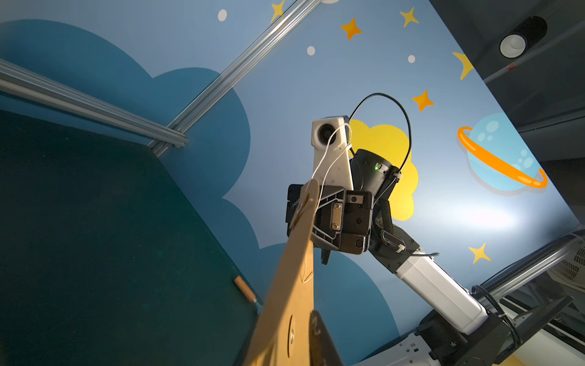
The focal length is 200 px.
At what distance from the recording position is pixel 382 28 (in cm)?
61.0

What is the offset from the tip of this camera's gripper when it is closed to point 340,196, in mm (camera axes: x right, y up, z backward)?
(56, 53, -129)

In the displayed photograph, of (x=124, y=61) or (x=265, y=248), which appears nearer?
(x=124, y=61)

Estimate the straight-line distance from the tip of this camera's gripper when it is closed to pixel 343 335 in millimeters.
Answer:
730

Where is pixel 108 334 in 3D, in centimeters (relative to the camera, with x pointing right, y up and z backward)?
(-24.3, -17.0, -27.4)

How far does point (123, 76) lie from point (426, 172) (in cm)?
82.3

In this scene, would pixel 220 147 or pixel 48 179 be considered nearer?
pixel 48 179

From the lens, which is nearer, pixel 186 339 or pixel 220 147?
pixel 186 339

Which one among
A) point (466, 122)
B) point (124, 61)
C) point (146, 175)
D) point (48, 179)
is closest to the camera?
point (48, 179)

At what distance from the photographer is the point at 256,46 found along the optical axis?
23.72 inches

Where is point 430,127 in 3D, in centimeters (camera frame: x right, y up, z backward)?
(43.5, 20.5, -62.5)

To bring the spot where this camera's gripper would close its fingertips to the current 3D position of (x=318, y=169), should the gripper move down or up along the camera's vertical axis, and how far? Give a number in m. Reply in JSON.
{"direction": "up", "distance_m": 0.082}

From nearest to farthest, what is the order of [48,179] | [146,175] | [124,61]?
[48,179] → [124,61] → [146,175]

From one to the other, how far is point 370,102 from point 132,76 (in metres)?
0.620

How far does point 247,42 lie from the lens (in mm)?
588

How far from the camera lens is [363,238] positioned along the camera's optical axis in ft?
0.710

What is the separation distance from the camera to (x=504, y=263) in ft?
2.103

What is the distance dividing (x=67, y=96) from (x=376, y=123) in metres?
0.718

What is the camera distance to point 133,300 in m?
0.327

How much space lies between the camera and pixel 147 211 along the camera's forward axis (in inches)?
18.40

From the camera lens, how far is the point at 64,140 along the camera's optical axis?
1.298ft

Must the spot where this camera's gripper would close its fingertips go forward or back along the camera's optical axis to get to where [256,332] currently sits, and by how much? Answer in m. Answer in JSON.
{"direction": "back", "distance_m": 0.018}

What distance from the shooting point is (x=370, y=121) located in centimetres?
63.4

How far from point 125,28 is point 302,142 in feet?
1.500

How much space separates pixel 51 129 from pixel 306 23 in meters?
0.669

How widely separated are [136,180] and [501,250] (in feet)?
3.500

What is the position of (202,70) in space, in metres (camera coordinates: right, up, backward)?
(-0.237, 0.328, -0.560)
